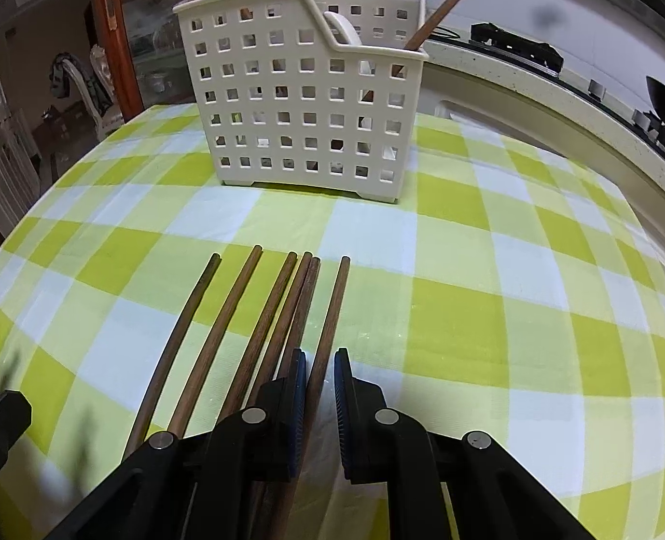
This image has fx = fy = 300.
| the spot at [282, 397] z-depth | 8.1 centimetres |
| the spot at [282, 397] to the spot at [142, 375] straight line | 9.1 centimetres |
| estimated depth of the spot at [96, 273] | 16.3 centimetres |
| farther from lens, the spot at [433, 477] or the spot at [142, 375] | the spot at [142, 375] |
